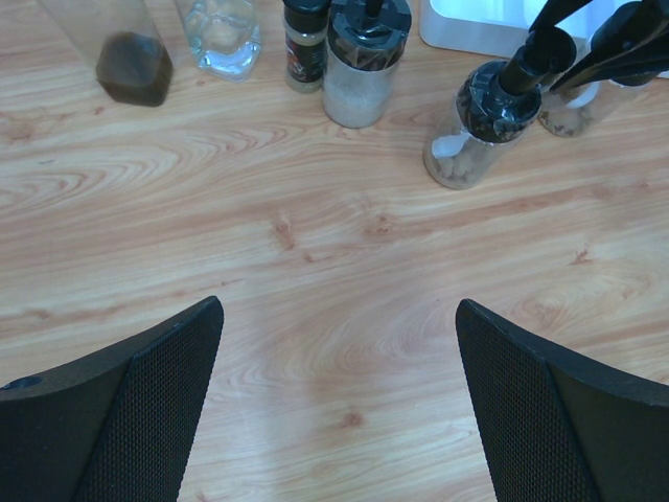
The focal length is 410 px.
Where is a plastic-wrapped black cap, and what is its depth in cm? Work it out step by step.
Position in the image: (370, 42)
Edges: (328, 35), (407, 35)
Size in the image = 407 - 328 = 79 px
Physical size ≈ 5.8 cm
Distance = focal length · physical size / size in the image = 410 · 5.8 / 79 = 30.1 cm
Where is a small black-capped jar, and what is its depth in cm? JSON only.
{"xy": [305, 16], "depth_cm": 30.7}
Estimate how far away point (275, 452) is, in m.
0.326
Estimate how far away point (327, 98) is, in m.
0.375
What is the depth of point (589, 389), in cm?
7.1
